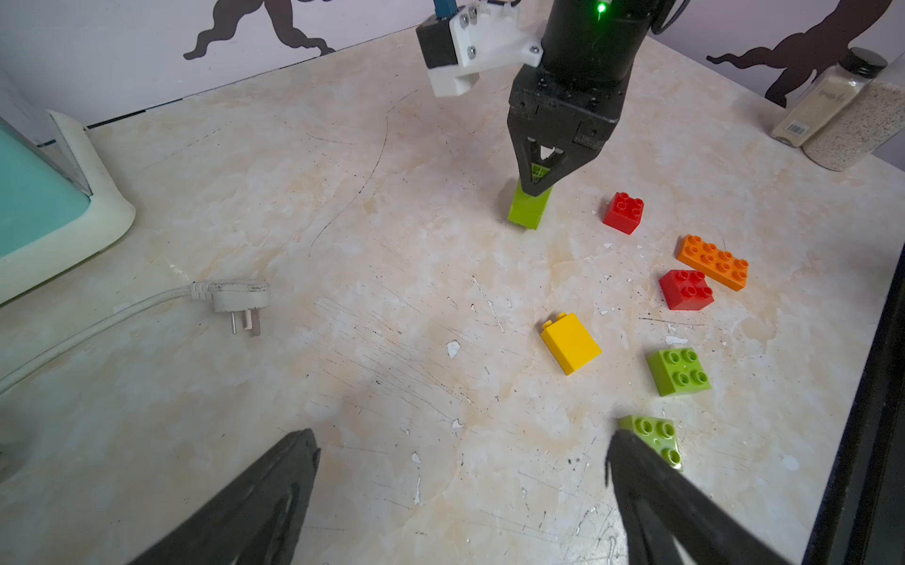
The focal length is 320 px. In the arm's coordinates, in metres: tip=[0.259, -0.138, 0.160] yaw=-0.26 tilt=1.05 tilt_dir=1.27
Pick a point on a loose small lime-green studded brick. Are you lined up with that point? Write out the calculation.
Loose small lime-green studded brick: pixel (654, 433)
Spot straight below the gripper: (443, 473)
Gap right in the picture ≈ 0.152 m
Gap up in the picture ≈ 0.022 m
Picture right, in the arm's axes = (cos(yaw), sin(yaw)) = (cos(-0.26), sin(-0.26)) = (0.966, -0.257)
Picture up, in the arm's axes = (-sin(yaw), cos(yaw)) = (0.257, 0.966)
Move = gap right × picture right + gap up × picture up = 0.152 × (0.966, -0.257) + 0.022 × (0.257, 0.966) = (0.152, -0.018) m
Target = tip + move = (0.259, -0.138) + (0.152, -0.018) = (0.411, -0.156) m
Distance to move = √(0.152² + (-0.018)²) = 0.153 m
Lined up (within 0.02 m)? 0.153 ≥ 0.02, so no
